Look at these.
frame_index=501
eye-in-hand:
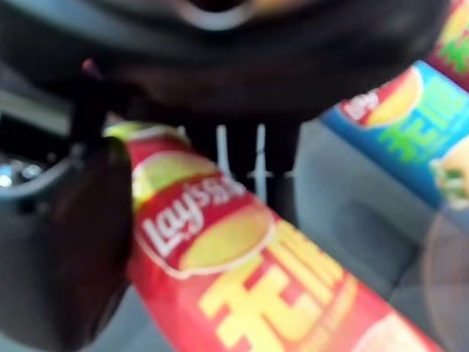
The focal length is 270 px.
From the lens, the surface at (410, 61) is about 59 mm away.
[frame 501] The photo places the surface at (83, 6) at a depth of 45 mm.
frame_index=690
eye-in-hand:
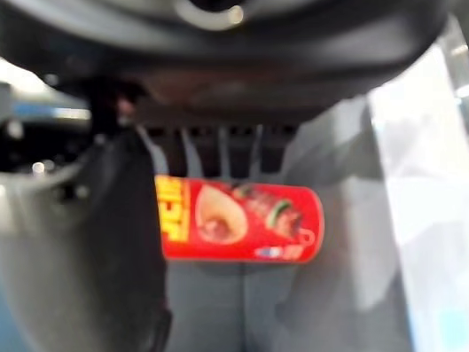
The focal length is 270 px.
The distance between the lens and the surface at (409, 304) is 140 mm.
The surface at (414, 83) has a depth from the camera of 155 mm.
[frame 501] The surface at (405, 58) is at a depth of 57 mm.
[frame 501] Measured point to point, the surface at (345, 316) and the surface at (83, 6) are 86 mm apart.
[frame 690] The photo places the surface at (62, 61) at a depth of 48 mm.
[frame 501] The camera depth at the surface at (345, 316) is 67 mm.
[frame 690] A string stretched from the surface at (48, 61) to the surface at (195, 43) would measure 27 mm.
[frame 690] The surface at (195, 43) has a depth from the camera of 46 mm.
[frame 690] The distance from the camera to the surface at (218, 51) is 47 mm.
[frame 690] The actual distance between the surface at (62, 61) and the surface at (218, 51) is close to 28 mm.
